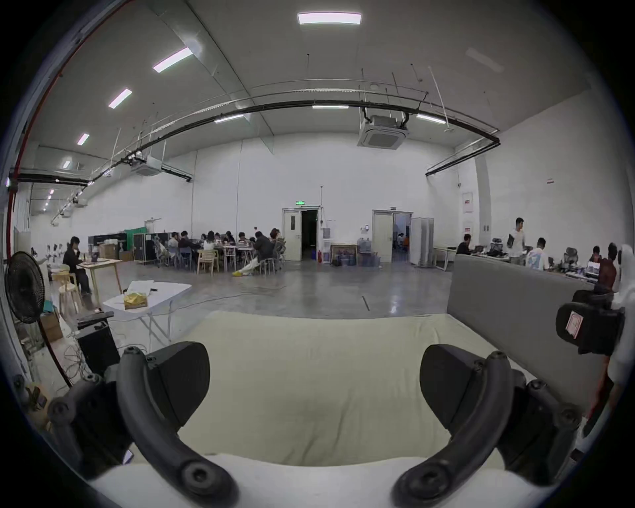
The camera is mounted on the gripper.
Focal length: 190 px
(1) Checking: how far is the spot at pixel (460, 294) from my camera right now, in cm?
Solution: 116.6 cm
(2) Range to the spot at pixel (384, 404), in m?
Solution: 0.543 m
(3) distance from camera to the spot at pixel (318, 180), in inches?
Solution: 284.6 in
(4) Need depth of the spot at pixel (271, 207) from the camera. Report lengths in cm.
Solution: 741.5 cm
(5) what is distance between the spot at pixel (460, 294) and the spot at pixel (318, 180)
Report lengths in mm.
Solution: 6986 mm
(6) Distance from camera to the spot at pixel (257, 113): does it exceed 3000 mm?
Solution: Yes
